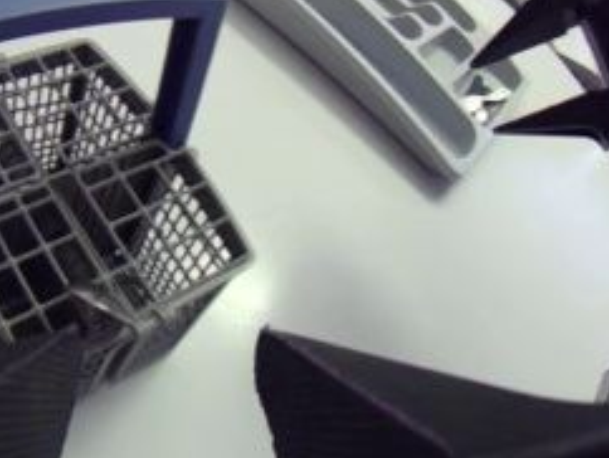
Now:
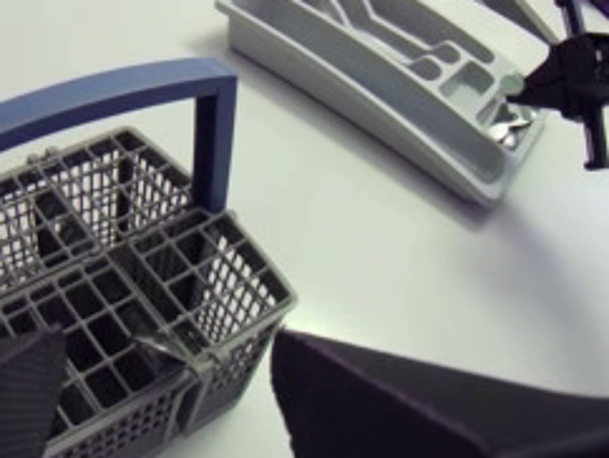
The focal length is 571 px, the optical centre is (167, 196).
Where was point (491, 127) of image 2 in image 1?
[465, 98]
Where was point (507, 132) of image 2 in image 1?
[480, 105]
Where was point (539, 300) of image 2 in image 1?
[492, 284]
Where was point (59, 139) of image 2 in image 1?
[10, 47]
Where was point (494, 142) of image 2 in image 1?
[466, 114]
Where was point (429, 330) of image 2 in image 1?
[378, 300]
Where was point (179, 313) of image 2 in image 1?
[124, 260]
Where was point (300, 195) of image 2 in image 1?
[260, 136]
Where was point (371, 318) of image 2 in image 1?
[320, 279]
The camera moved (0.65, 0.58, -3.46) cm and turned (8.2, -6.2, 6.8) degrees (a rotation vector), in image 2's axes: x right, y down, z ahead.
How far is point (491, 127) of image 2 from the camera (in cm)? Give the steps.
Match in image 1: (465, 98)
Lens distortion: too large to triangulate
Depth by eye ≈ 56.5 cm
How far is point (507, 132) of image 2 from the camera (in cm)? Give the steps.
Match in image 1: (480, 105)
Lens distortion: too large to triangulate
Depth by eye ≈ 56.3 cm
